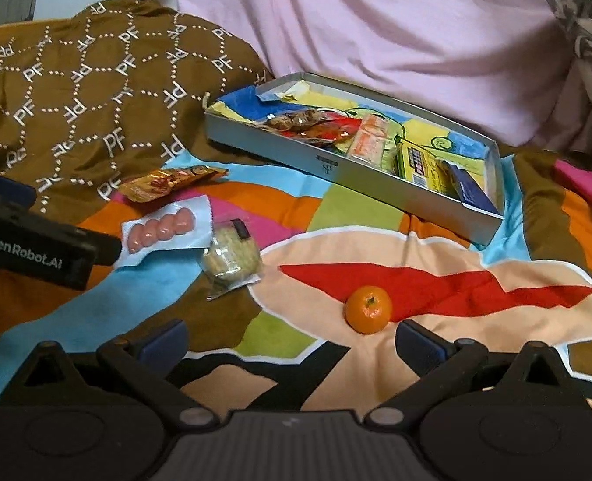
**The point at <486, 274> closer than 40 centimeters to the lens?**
Yes

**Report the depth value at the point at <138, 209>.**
29.0 centimeters

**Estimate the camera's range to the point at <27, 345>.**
14.6 centimeters

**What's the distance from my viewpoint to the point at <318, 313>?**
24.8 centimeters

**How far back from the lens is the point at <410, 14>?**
42.3 centimeters

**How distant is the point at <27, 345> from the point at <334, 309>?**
22.9 centimeters

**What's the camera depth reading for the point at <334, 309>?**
25.4 centimeters

